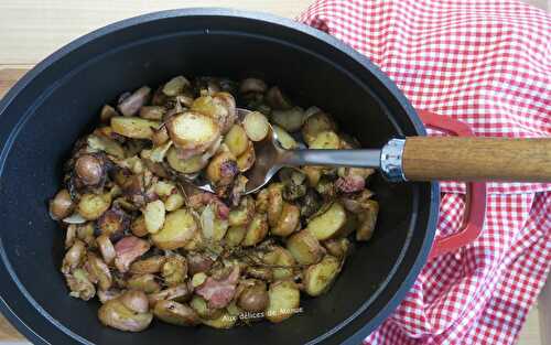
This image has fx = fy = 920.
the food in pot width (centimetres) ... 22.3
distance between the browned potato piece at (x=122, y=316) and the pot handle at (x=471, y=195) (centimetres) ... 24.9
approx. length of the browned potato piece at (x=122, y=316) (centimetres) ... 3.6
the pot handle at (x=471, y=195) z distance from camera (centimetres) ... 60.8
